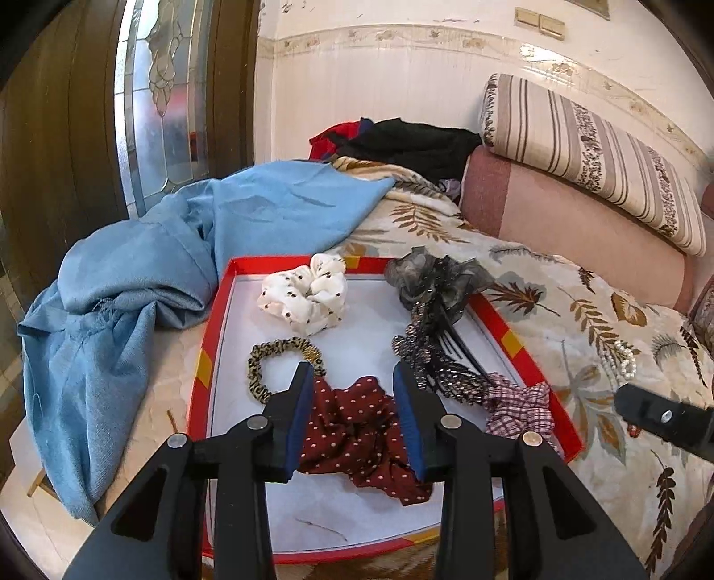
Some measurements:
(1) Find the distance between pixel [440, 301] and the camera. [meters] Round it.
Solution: 0.25
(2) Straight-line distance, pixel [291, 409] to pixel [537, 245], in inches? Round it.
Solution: 25
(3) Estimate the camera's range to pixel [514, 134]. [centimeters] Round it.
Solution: 43
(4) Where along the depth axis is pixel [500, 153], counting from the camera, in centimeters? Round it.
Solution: 50
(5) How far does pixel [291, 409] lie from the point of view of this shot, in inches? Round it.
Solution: 3
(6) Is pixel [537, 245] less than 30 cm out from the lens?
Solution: No.
